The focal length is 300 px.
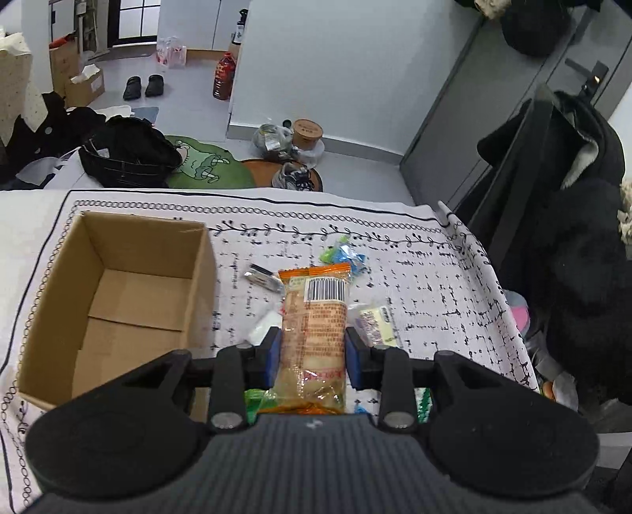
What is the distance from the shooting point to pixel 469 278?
0.437m

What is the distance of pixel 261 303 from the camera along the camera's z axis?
340mm

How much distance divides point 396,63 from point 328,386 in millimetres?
1341

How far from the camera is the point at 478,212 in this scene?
1.589ft

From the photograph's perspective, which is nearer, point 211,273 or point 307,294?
point 307,294

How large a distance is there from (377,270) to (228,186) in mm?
837

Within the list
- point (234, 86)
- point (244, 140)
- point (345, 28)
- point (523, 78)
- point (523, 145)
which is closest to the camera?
point (523, 145)

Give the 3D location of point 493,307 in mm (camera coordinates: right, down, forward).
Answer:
(278, 68, 386)

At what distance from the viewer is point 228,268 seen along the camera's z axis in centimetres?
35.5

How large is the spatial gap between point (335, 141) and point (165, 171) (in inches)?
31.72

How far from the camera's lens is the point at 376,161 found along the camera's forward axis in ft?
4.797

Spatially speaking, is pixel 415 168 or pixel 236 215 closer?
pixel 236 215

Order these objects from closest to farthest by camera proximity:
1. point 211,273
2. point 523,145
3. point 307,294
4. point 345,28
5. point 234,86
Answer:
point 307,294 → point 211,273 → point 523,145 → point 345,28 → point 234,86

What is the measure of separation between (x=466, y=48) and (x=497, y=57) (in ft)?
0.683

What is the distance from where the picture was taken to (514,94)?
2.403 feet

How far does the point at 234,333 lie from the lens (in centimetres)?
31.0

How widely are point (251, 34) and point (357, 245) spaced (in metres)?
1.053

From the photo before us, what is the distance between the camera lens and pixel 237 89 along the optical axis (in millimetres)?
1096

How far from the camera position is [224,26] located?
62.97 inches

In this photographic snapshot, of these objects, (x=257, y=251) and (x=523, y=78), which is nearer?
(x=257, y=251)

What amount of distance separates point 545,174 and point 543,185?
0.019m

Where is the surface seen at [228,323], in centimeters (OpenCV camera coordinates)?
(-9.5, 6.7, 31.6)

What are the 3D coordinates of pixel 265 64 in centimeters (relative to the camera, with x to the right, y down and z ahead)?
(-19.8, -83.3, 101.4)
